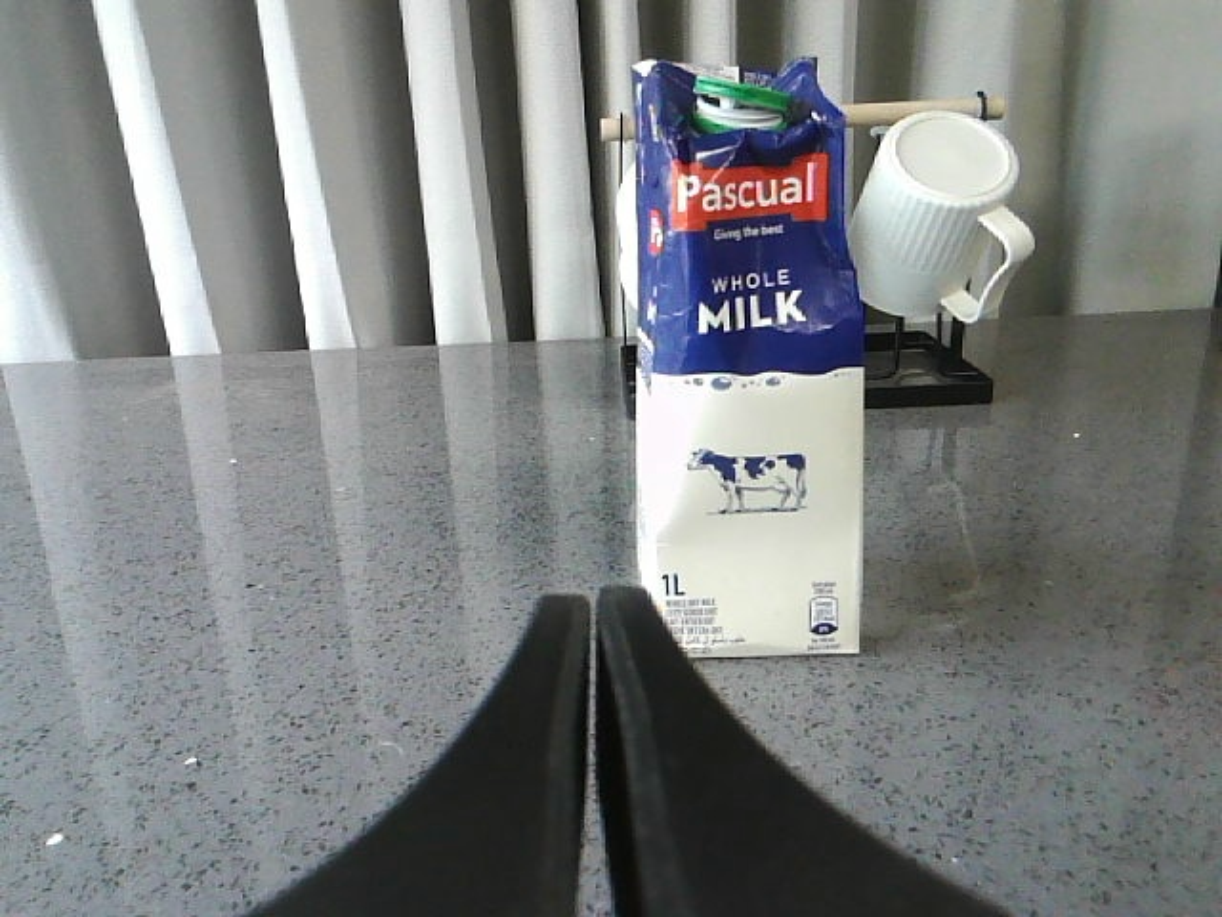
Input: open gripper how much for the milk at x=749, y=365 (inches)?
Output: 2.8 inches.
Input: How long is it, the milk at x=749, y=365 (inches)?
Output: 7.5 inches.
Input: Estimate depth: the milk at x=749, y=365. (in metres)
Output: 0.289 metres.
